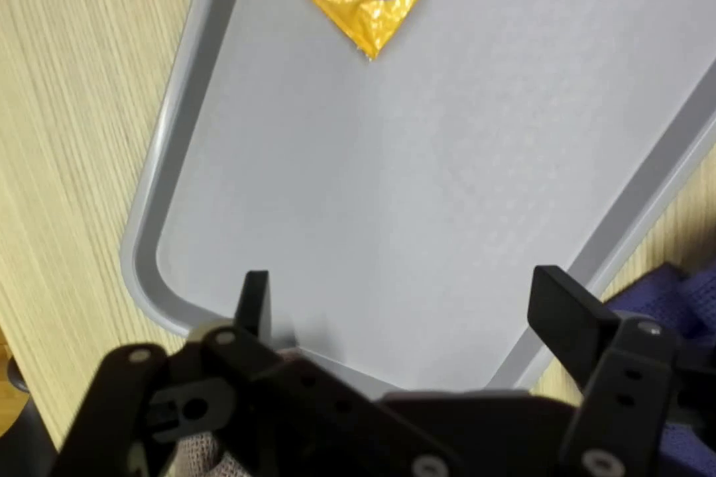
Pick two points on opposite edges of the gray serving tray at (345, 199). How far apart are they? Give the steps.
Actual span ≈ 33.2 cm
Edge pixels: (135, 198), (671, 198)
Span in the image = 671 − 135 = 536 px
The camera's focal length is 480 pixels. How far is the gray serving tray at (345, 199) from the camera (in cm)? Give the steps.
Depth = focal length × actual span / span in the image = 480 × 33.2 / 536 = 29.7 cm
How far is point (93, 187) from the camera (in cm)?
33.7
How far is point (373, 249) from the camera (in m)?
0.333
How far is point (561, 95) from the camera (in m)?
0.288
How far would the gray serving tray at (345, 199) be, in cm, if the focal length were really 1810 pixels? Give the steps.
Depth = focal length × actual span / span in the image = 1810 × 33.2 / 536 = 112.1 cm
